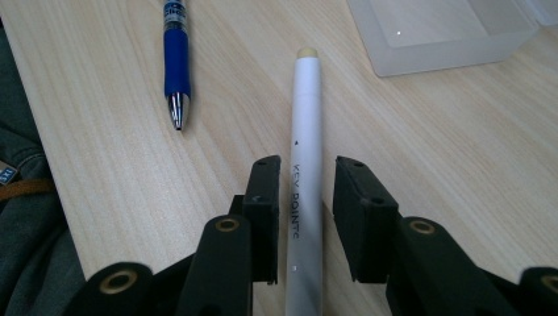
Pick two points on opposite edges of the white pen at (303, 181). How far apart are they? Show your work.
Real size ≈ 1.0 cm
Edges: (291, 181), (321, 181)
Apparent size = 321 - 291 = 30 px
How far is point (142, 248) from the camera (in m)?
0.109
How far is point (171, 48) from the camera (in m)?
0.136
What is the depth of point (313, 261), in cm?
8.5
